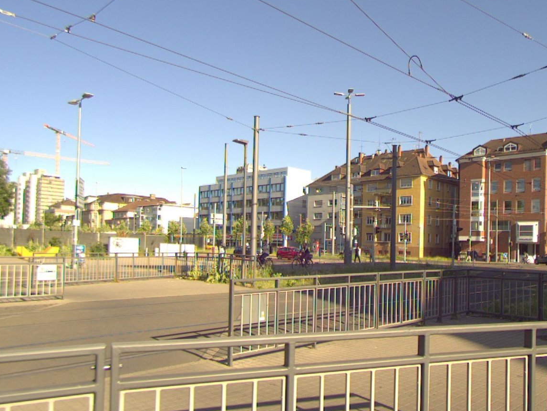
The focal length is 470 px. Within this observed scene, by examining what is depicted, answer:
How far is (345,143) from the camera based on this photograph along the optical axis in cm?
4058

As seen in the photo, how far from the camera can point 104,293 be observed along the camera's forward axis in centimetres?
1208

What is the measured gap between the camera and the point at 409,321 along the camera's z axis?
8363 mm

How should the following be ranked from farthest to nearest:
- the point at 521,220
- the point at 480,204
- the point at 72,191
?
1. the point at 480,204
2. the point at 521,220
3. the point at 72,191

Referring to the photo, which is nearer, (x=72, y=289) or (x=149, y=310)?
(x=149, y=310)

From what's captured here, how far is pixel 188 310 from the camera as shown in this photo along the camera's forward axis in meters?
9.65

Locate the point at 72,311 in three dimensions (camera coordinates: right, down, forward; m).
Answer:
(-3.87, 1.99, 9.34)

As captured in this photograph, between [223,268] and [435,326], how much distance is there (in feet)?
30.9

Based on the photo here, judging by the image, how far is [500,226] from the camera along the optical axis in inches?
2939

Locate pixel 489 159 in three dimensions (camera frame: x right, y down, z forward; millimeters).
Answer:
(36271, -7437, 76883)

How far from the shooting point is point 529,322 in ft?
26.8

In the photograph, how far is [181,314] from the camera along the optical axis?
9144mm

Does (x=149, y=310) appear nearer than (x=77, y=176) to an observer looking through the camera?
Yes

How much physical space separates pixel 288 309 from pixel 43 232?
41836 millimetres

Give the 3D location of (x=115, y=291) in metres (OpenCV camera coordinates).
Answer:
(-4.05, 2.15, 12.38)

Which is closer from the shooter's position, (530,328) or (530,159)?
(530,328)

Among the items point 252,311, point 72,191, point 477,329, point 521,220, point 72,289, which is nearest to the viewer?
point 252,311

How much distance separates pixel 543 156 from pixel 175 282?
238 feet

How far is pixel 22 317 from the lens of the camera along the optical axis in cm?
861

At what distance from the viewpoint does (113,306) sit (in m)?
10.3

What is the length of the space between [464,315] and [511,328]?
55.0 inches

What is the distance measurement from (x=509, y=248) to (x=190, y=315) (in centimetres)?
7576

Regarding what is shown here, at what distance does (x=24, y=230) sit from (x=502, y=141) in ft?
229
